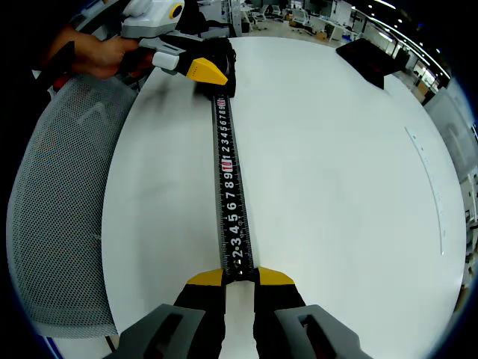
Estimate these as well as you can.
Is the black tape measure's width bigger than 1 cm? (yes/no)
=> Yes
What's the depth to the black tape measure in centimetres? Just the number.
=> 11.3
